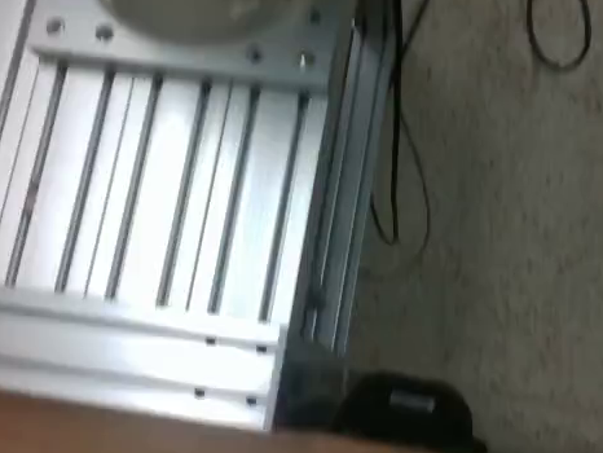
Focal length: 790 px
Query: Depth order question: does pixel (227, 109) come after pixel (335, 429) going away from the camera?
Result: no
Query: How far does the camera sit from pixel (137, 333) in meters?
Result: 0.447 meters
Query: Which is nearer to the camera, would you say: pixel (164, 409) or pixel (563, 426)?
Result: pixel (164, 409)
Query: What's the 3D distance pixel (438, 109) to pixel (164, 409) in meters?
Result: 0.904 meters
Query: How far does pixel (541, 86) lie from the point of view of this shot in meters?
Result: 1.236 meters
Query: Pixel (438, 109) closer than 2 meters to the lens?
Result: yes
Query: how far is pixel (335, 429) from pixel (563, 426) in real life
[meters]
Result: 0.491 meters
